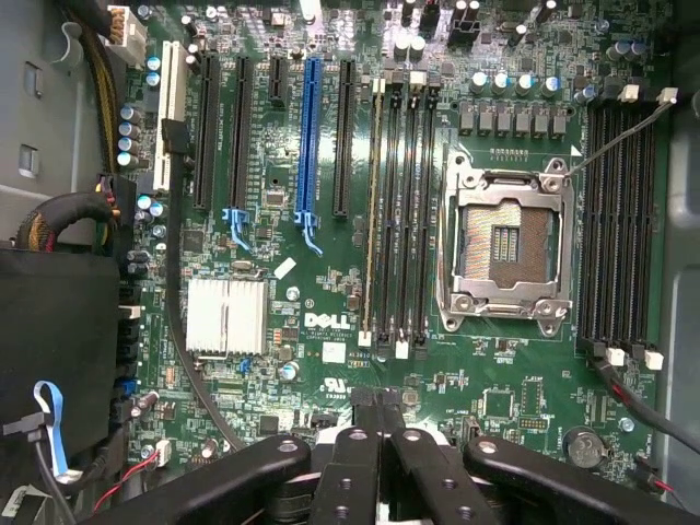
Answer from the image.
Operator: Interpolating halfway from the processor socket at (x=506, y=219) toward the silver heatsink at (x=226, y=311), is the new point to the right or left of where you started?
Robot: left
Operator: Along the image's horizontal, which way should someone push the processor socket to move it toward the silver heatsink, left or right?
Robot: left
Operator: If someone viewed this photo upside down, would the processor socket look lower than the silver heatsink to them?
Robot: yes
